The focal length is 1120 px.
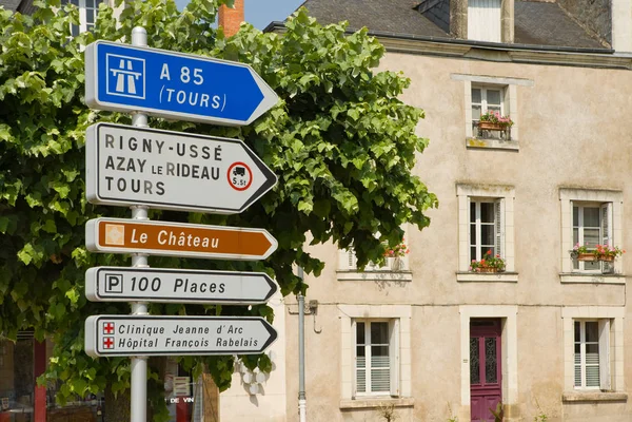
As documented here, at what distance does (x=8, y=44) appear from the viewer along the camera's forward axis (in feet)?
32.9

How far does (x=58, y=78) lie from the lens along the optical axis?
1034 cm

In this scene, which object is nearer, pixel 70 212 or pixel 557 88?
pixel 70 212

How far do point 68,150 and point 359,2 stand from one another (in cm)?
1404

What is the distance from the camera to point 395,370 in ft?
69.8

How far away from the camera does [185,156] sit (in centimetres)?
607

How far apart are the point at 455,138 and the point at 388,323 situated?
12.6ft

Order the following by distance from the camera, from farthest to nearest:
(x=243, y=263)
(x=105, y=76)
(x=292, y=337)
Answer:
(x=292, y=337) → (x=243, y=263) → (x=105, y=76)

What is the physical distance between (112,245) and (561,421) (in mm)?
17921

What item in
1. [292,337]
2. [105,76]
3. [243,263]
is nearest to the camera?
[105,76]

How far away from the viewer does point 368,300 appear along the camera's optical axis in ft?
68.8

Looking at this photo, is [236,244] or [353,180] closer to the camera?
[236,244]

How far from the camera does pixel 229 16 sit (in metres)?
21.0

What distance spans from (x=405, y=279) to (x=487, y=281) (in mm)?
1746

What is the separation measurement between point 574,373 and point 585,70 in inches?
244

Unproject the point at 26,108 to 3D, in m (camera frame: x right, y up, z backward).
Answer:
(-2.63, 0.93, -10.14)

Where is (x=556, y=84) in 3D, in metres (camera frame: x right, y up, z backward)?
(4.91, 2.57, -22.75)

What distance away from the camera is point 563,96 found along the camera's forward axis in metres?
22.8

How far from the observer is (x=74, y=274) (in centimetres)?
1006

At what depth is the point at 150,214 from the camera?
9.57 metres

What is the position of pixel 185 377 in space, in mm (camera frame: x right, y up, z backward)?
(-2384, -3040, -20453)

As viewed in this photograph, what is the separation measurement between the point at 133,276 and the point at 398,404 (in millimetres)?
15772
